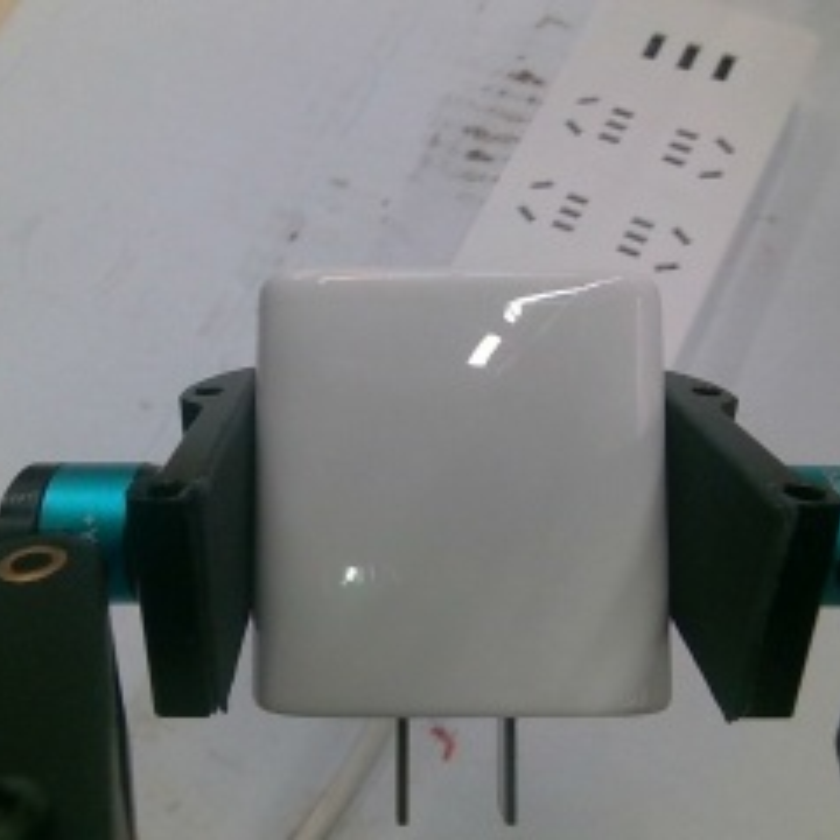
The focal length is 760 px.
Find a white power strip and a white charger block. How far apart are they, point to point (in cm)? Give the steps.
White power strip: pixel (631, 176), depth ≈ 27.8 cm
White charger block: pixel (460, 390), depth ≈ 9.3 cm
Offset in the image plane ≈ 11.9 cm
Depth offset = 27.8 - 9.3 = 18.5 cm
Straight-line distance = √(offset in the image plane² + depth offset²) = √(11.9² + 18.5²) = 22.0 cm
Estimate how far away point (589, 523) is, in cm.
9.1
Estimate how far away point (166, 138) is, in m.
0.351
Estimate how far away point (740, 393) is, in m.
0.276
